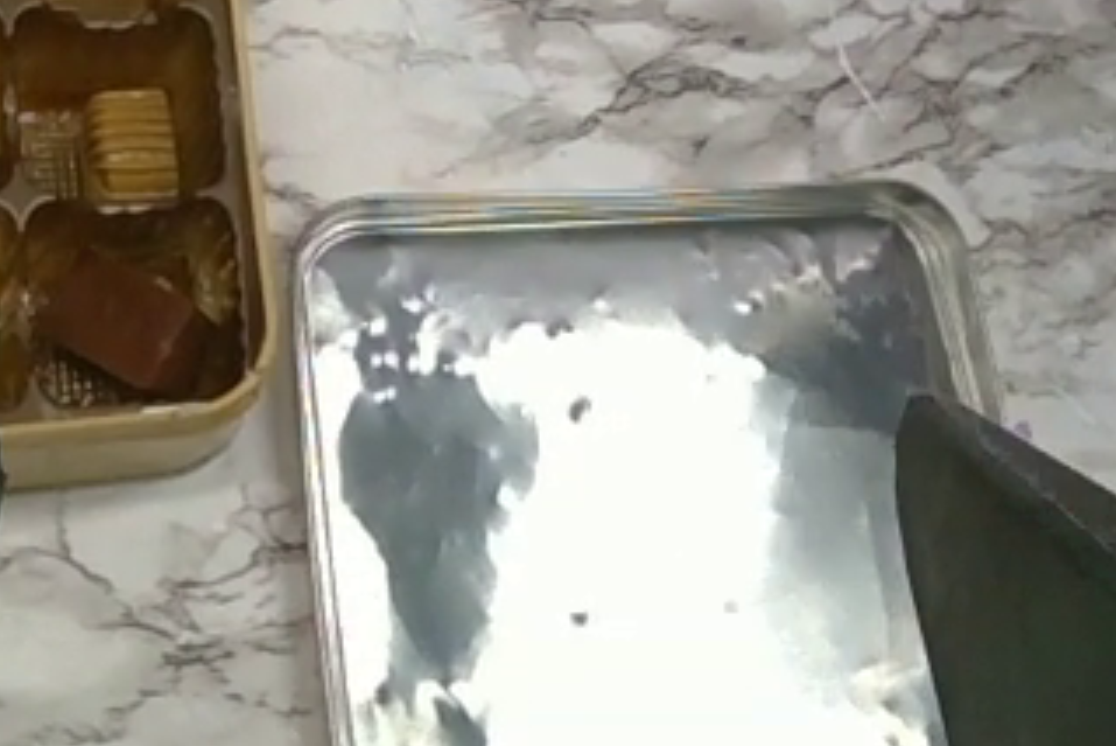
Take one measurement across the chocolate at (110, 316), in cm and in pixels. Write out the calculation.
Actual size: about 3.5 cm
Endpoints: (51, 287), (201, 362)
Apparent size = sqrt((201 - 51)^2 + (362 - 287)^2) = 168 px
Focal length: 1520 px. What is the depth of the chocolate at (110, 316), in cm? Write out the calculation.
Distance from the camera = focal length * actual size / apparent size = 1520 * 3.5 / 168 = 31.7 cm
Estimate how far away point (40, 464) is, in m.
0.309
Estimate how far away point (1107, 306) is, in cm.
43.5
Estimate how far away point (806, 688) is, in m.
0.368
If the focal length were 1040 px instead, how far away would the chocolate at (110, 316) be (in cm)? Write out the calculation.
Distance from the camera = focal length * actual size / apparent size = 1040 * 3.5 / 168 = 21.7 cm
